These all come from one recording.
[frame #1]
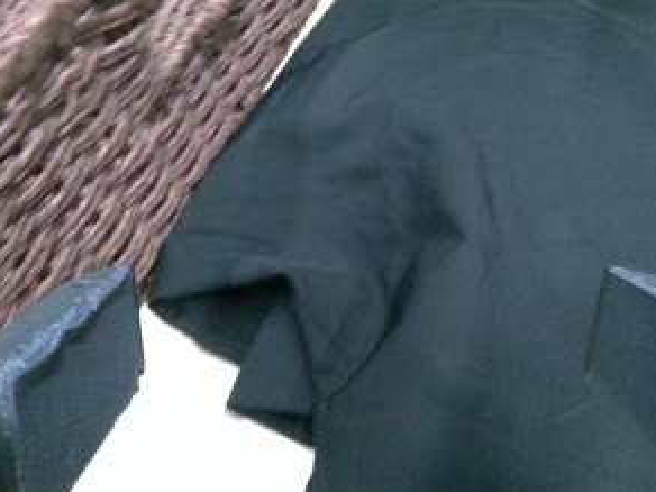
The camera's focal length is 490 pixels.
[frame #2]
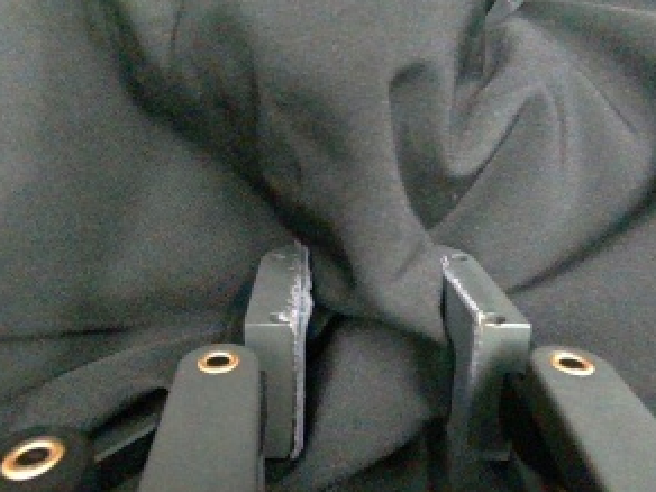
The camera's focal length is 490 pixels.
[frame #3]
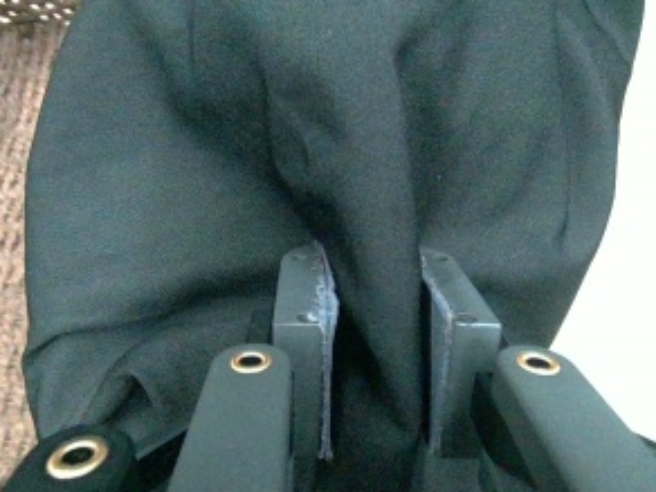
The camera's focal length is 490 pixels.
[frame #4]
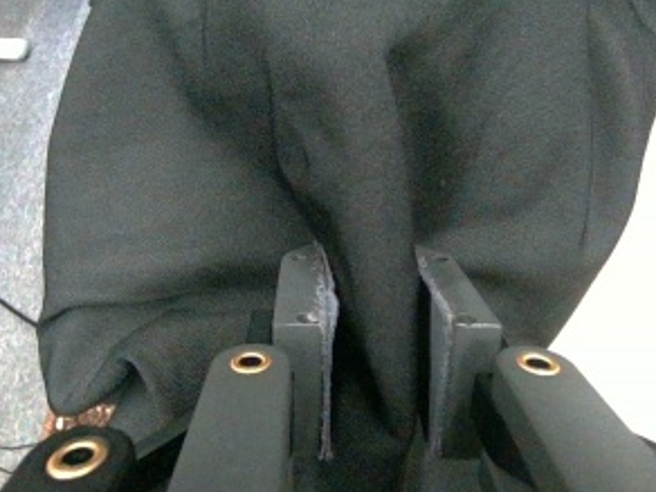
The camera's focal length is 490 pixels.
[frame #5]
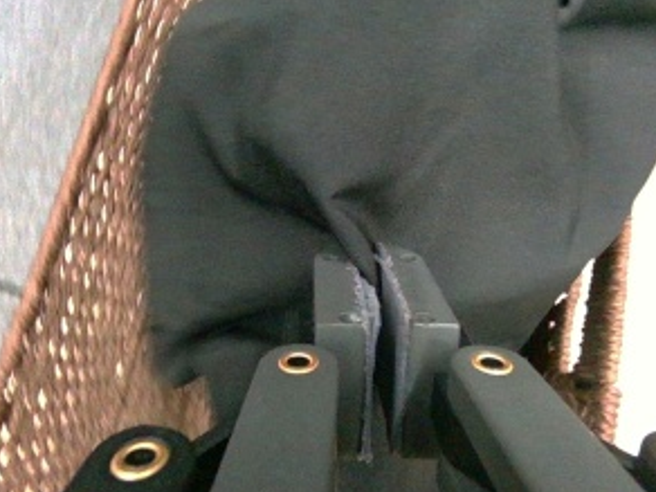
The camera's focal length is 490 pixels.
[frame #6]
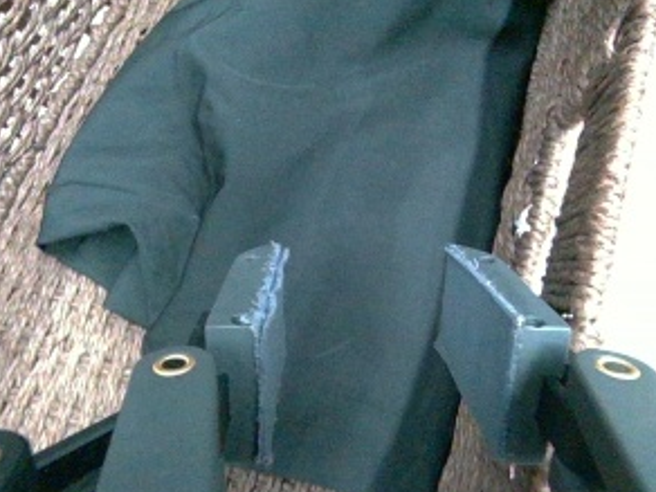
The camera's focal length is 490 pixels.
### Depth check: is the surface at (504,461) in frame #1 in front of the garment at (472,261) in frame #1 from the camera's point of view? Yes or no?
Yes.

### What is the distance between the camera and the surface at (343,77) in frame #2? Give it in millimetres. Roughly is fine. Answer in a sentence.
I'd say 88 mm.

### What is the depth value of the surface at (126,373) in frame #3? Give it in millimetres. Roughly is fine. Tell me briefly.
Approximately 93 mm.

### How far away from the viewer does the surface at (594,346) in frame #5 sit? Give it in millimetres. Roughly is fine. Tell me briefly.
Looks like 201 mm.

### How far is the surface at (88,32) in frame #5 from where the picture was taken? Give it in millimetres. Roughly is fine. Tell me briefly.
Depth: 1197 mm.

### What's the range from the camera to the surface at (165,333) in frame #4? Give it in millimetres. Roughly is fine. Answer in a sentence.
I'd estimate 97 mm.

